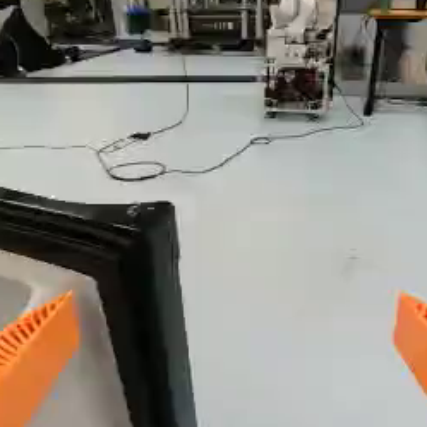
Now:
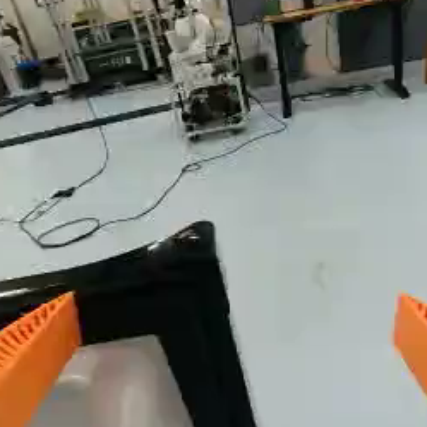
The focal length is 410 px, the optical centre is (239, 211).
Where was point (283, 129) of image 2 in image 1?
[360, 125]
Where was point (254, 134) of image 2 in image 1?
[330, 124]
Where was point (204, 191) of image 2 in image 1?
[266, 165]
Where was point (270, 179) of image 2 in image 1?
[330, 169]
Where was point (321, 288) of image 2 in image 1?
[346, 278]
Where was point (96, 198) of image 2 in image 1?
[167, 147]
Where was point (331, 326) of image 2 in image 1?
[344, 312]
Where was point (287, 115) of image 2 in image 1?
[367, 113]
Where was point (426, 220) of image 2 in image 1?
out of view
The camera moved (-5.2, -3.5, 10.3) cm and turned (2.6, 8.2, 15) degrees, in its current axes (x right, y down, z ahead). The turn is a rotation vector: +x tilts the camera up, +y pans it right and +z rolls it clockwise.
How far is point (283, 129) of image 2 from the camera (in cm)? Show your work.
Match in image 1: (360, 125)
Lens distortion: small
With the camera's turn undone = (360, 125) rotated by (-2.6, -8.2, -15) degrees = (275, 126)
Disparity in x = 275 − 283 = -8 px, too small to triangulate
Depth ≈ 301.0 cm
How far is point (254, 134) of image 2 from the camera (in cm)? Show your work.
Match in image 1: (330, 124)
Lens distortion: small
With the camera's turn undone = (330, 124) rotated by (-2.6, -8.2, -15) degrees = (248, 132)
Disparity in x = 248 − 254 = -6 px, too small to triangulate
Depth ≈ 303.0 cm
